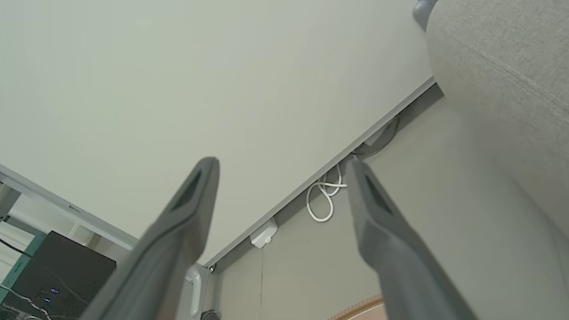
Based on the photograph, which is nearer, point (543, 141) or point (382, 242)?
point (382, 242)

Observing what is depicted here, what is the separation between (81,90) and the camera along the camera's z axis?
2.290 ft

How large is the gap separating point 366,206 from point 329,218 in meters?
0.787

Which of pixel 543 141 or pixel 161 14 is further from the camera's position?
pixel 161 14

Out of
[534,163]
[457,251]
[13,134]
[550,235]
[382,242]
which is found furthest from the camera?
[13,134]

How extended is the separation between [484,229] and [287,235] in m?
0.535

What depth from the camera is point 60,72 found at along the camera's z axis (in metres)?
0.673

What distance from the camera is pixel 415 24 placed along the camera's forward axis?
2.226ft

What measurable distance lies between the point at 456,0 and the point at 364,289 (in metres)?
0.535

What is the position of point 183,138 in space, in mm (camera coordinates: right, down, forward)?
(-247, -53, 787)

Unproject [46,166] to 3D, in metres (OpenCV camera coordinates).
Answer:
(-0.600, 0.017, 0.801)

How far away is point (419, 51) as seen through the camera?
71.2 cm

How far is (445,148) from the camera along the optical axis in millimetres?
702

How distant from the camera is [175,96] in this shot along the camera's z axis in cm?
72.6

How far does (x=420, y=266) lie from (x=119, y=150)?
846mm

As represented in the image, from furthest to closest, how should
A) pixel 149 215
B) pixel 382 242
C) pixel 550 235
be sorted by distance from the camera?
pixel 149 215, pixel 550 235, pixel 382 242

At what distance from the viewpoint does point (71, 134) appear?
757mm

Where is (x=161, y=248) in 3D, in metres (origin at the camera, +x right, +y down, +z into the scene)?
(-0.028, 0.020, 0.073)

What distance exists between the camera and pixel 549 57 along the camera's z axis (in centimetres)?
22.8

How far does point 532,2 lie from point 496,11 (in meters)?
0.037

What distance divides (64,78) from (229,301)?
73.2 cm

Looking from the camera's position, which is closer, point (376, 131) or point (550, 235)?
point (550, 235)

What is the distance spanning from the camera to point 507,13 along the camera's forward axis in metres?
0.280
